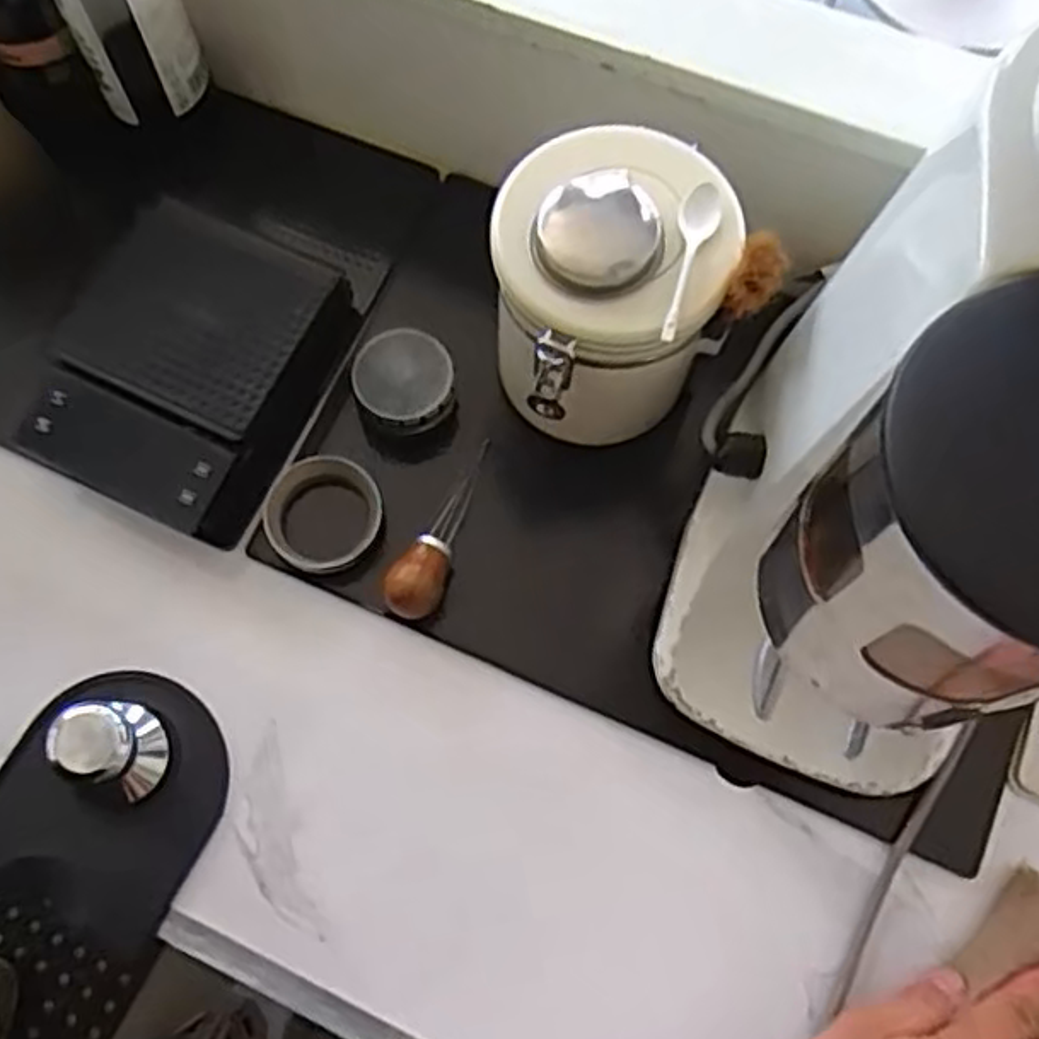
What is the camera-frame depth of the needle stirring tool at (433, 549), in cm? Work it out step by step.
Opposite edges: (478, 448), (426, 622)
Actual size across the view ≈ 10.9 cm
Size in the image = sqrt((478 - 426)^2 + (622 - 448)^2) = 182 px
Focal length ≈ 1030 px
Depth = focal length * actual size / size in the image = 1030 * 10.9 / 182 = 61.7 cm
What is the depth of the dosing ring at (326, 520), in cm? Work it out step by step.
Opposite edges: (258, 516), (384, 516)
Actual size across the view ≈ 7.7 cm
Size in the image = 384 - 258 = 126 px
Depth = focal length * actual size / size in the image = 1030 * 7.7 / 126 = 62.9 cm
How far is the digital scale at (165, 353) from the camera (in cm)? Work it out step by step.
Opposite edges: (257, 234), (116, 501)
Actual size across the view ≈ 18.6 cm
Size in the image = sqrt((257 - 116)^2 + (501 - 234)^2) = 302 px
Depth = focal length * actual size / size in the image = 1030 * 18.6 / 302 = 63.4 cm
